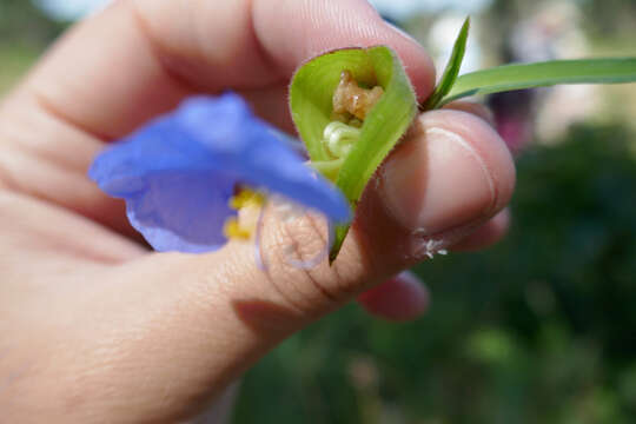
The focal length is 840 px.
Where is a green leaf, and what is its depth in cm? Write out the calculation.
Position in the image: (375, 124)
Opposite edges: (332, 260), (358, 48)
Span in pixels = sqrt((358 - 332)**2 + (260 - 48)**2) = 214 px
Physical span ~ 2.4 cm
Depth = focal length * physical span / span in pixels = 840 * 2.4 / 214 = 9.4 cm
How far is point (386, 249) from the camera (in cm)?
10.6
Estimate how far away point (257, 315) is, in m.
0.117
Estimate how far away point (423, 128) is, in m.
0.103
